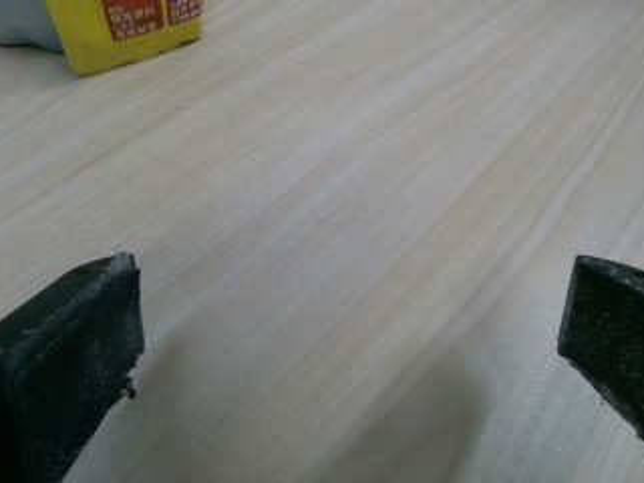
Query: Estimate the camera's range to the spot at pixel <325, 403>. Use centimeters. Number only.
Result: 10.4
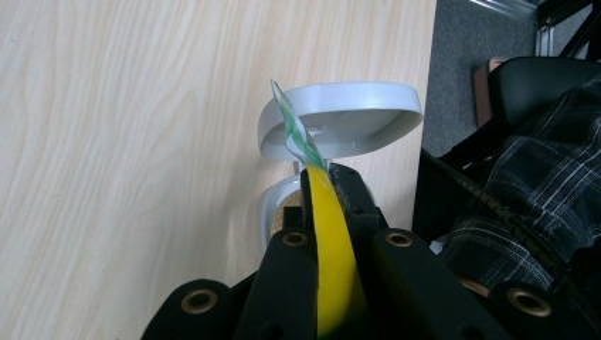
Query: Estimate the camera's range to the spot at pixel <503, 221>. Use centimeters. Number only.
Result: 23.7
